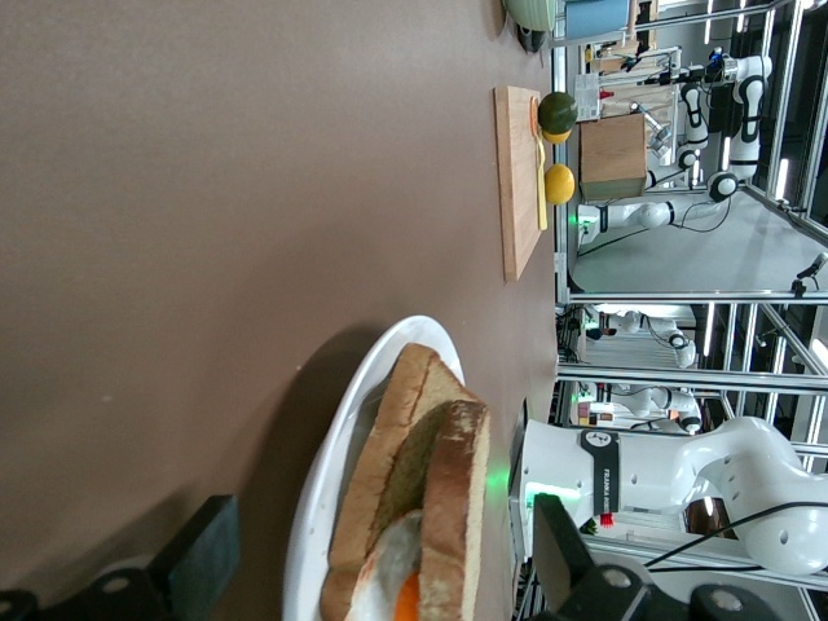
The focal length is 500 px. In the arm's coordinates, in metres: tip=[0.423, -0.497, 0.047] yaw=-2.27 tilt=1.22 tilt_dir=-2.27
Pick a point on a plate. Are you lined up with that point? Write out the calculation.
Plate: at (303, 549)
Spot straight below the gripper: (311, 493)
Gap right in the image ≈ 0.001 m
Gap up in the image ≈ -0.021 m
Image right, in the arm's axes = (cos(yaw), sin(yaw)) = (cos(-2.27), sin(-2.27)) = (-0.644, -0.765)
Image up, in the arm's axes = (-sin(yaw), cos(yaw)) = (0.765, -0.644)
Move = gap right × image right + gap up × image up = 0.001 × (-0.644, -0.765) + (-0.021) × (0.765, -0.644) = (-0.017, 0.013) m
Goal = tip + move = (0.423, -0.497) + (-0.017, 0.013) = (0.406, -0.484) m
Distance to move = √((-0.017)² + 0.013²) = 0.021 m
Lined up (within 0.02 m)? 0.021 ≥ 0.02, so no
